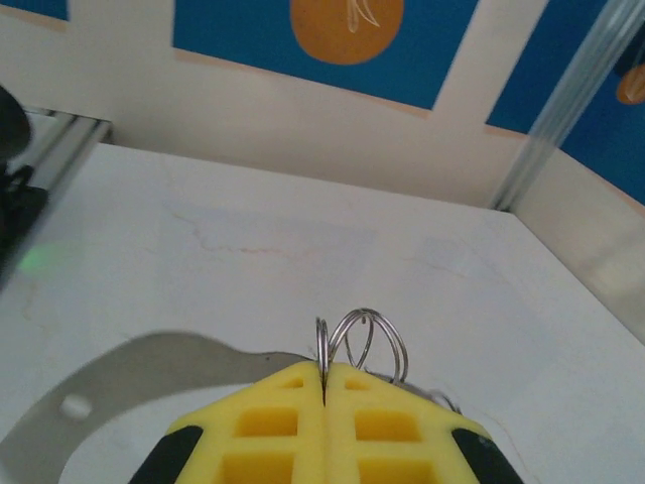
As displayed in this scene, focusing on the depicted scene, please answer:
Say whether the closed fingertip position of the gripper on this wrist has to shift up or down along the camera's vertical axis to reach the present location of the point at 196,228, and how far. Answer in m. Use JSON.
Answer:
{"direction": "up", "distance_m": 0.049}

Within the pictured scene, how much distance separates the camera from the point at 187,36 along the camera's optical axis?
20.80 inches

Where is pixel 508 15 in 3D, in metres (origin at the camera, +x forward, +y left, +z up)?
(0.584, -0.280, 0.337)

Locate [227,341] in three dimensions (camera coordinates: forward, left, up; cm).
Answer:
(33.2, 7.8, -8.3)

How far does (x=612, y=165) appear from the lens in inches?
23.87

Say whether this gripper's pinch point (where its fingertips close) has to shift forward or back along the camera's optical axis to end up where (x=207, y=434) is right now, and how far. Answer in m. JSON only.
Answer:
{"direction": "back", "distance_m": 0.031}

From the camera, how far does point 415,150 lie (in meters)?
0.698

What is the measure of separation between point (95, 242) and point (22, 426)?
7.22 inches

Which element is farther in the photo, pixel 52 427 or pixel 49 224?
pixel 49 224

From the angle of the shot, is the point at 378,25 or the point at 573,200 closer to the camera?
the point at 378,25

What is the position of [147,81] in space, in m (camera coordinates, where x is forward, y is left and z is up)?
(0.553, 0.243, 0.226)

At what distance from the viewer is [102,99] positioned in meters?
0.557

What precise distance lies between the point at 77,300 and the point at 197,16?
39.6 centimetres

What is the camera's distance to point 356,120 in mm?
645

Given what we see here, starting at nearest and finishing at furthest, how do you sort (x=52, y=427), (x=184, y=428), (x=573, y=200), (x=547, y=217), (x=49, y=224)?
(x=184, y=428)
(x=52, y=427)
(x=49, y=224)
(x=573, y=200)
(x=547, y=217)

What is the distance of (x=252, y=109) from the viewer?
1.978 ft

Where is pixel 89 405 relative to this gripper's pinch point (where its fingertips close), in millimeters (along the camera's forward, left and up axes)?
(166, 155, -75)

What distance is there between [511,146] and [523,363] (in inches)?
18.07

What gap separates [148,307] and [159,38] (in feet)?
1.252

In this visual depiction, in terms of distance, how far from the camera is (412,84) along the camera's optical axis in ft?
2.047

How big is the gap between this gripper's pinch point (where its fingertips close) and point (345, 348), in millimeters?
276

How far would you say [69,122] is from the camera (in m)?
0.544

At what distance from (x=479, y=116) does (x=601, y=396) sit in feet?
1.530

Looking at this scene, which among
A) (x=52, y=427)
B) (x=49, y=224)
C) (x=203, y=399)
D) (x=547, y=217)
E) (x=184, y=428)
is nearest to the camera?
(x=184, y=428)

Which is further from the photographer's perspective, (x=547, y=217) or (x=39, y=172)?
(x=547, y=217)

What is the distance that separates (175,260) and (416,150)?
0.473 meters

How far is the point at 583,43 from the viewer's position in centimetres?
63.0
